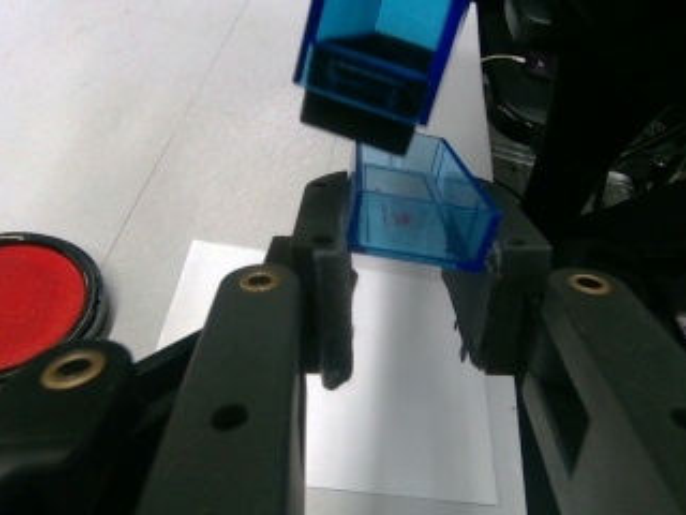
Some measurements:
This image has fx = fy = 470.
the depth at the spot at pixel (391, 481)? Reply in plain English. Along the camera's viewing axis, the spot at pixel (391, 481) is 0.186 meters out.
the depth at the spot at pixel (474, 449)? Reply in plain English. Along the camera's viewing axis, the spot at pixel (474, 449) is 0.199 meters out.
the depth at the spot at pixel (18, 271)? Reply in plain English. Along the camera's viewing axis, the spot at pixel (18, 271) is 0.196 meters out.
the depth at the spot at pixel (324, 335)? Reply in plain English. Along the camera's viewing axis, the spot at pixel (324, 335) is 0.087 meters out.
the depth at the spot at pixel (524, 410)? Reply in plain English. Along the camera's viewing axis, the spot at pixel (524, 410) is 0.213 meters out.
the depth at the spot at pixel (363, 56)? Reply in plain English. Along the camera's viewing axis, the spot at pixel (363, 56) is 0.103 meters out.
